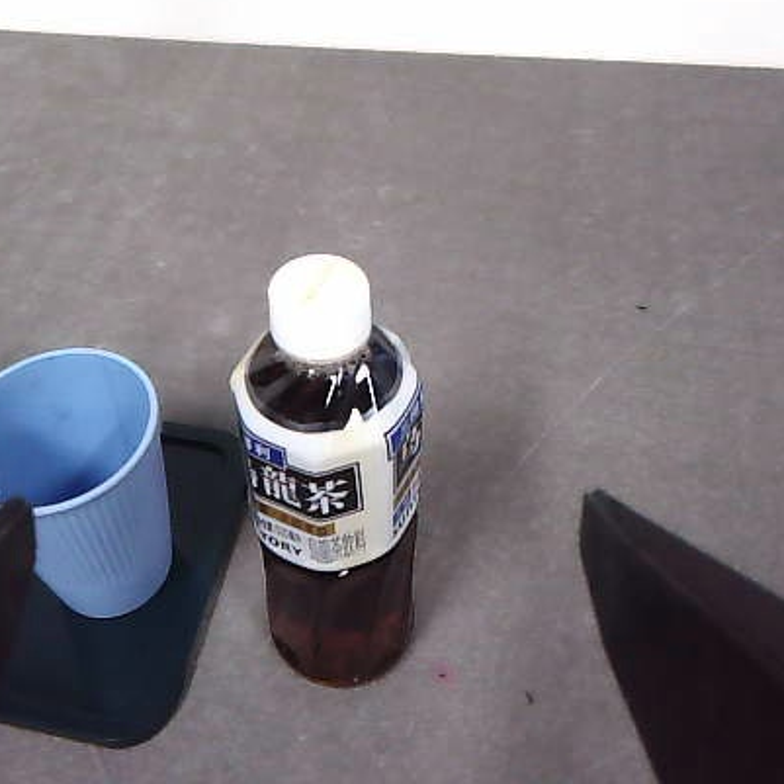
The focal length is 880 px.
- the oolong bottle z-depth (inches): 10.6
- object width the oolong bottle (inches): 2.3
